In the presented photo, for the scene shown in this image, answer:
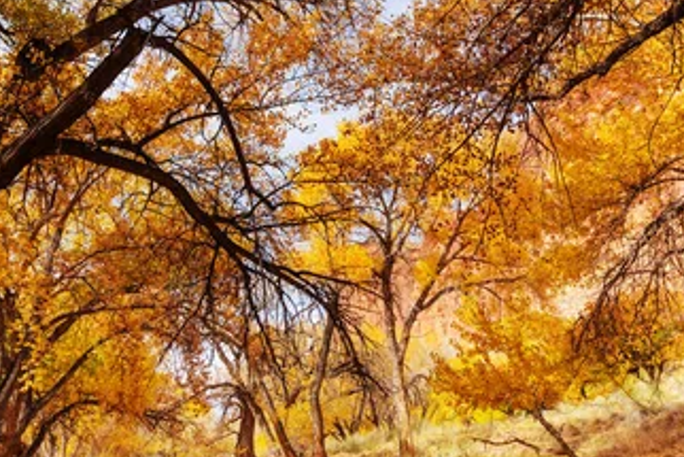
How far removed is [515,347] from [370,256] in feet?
23.4

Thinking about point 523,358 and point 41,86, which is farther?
point 523,358

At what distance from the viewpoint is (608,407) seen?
47.4 ft

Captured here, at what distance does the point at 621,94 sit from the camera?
30.4 ft

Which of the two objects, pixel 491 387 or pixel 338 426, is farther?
pixel 338 426

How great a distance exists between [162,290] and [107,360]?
6182 millimetres

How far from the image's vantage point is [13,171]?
523cm

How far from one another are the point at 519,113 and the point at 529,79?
0.19 metres

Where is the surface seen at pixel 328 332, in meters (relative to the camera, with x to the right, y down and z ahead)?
(-0.23, 1.68, 11.01)

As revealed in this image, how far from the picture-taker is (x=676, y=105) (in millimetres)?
10042

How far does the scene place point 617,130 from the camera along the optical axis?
1118cm

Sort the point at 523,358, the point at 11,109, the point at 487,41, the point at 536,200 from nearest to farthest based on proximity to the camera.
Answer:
the point at 487,41, the point at 11,109, the point at 523,358, the point at 536,200

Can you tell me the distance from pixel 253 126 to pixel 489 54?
6.66 meters

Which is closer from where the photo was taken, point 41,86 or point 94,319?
point 41,86

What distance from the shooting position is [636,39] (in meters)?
3.40

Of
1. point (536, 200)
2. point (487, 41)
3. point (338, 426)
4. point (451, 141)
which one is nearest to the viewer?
point (487, 41)

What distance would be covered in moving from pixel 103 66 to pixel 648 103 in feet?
23.4

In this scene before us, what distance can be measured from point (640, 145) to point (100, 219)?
402 inches

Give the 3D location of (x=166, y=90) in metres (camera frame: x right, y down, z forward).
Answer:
(-2.74, -2.17, 10.09)

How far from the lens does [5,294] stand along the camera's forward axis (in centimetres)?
1074

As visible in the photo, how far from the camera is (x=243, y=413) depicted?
2232 centimetres

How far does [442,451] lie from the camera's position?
13.8 metres

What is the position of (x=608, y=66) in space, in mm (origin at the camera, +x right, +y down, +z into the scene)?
(1526, -931, 3723)
